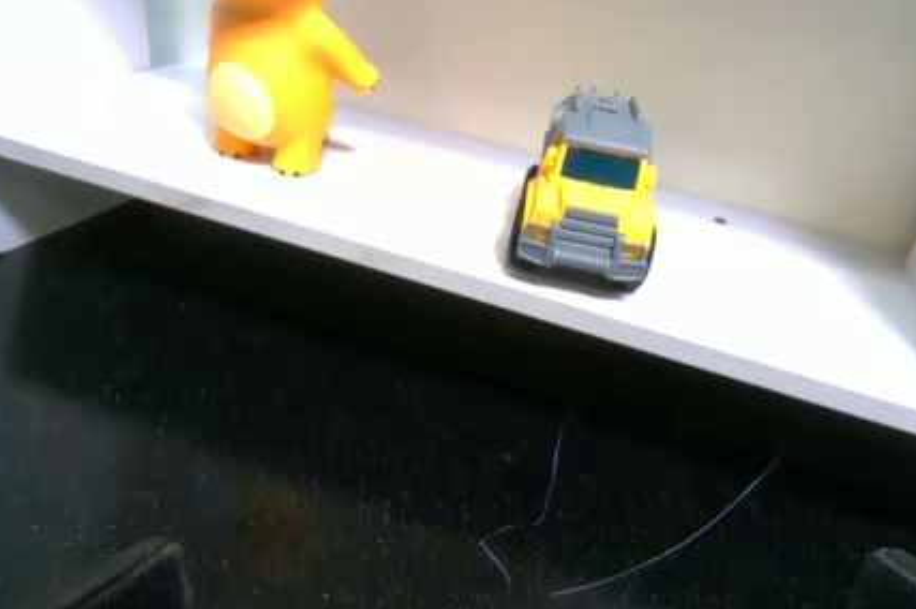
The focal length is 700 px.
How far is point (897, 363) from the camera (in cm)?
30.8
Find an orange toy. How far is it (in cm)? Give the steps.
Position in the image: (286, 50)
Edge pixels: (209, 84), (376, 84)
Span in pixels = 376 - 209 = 167 px
Real span ≈ 8.5 cm
Depth = focal length * real span / span in pixels = 700 * 8.5 / 167 = 35.6 cm
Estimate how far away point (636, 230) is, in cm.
28.8
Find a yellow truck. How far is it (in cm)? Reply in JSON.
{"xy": [586, 209], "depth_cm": 28.7}
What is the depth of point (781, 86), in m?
0.404
